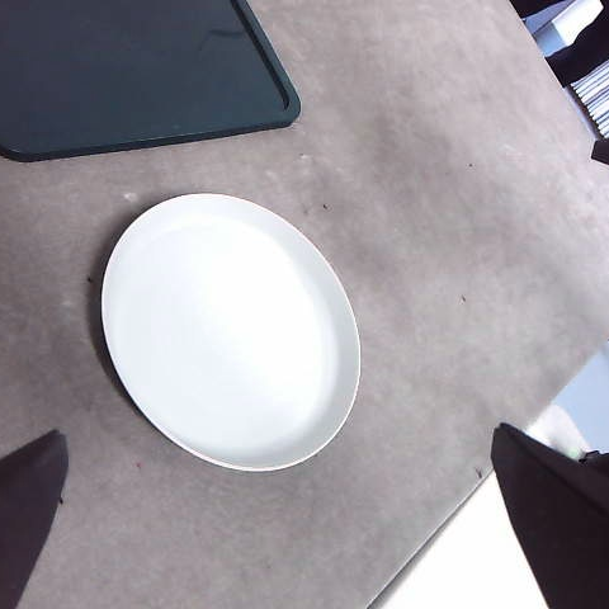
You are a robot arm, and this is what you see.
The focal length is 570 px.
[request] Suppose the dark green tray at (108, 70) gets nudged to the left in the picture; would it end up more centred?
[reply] no
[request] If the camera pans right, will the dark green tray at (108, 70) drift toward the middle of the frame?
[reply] no
